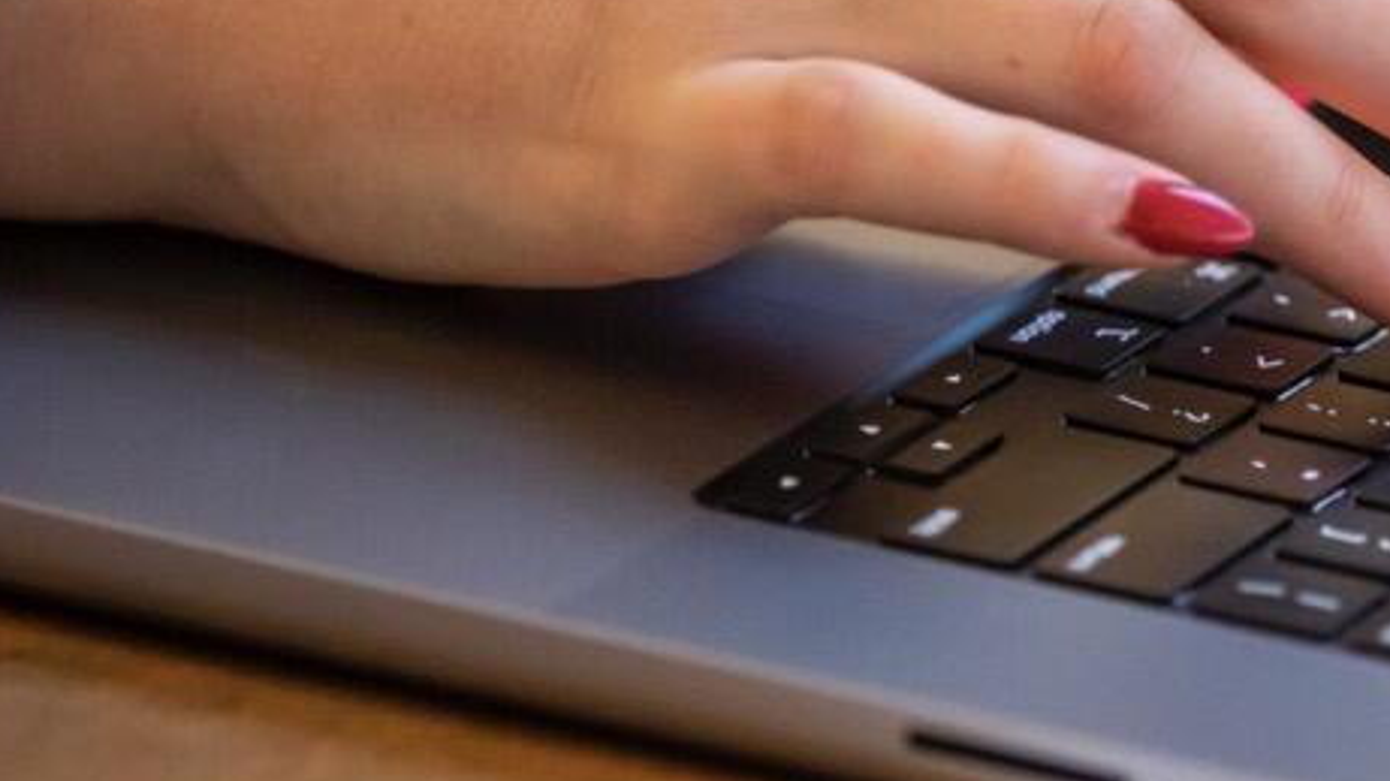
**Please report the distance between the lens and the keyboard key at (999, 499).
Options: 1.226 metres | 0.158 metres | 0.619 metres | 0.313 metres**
0.619 metres

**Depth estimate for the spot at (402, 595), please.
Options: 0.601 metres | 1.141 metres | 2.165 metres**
0.601 metres

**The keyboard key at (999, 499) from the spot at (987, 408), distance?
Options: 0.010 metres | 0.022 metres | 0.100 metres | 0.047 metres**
0.022 metres

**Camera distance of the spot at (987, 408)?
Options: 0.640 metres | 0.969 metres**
0.640 metres

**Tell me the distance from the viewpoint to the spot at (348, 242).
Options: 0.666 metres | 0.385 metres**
0.666 metres

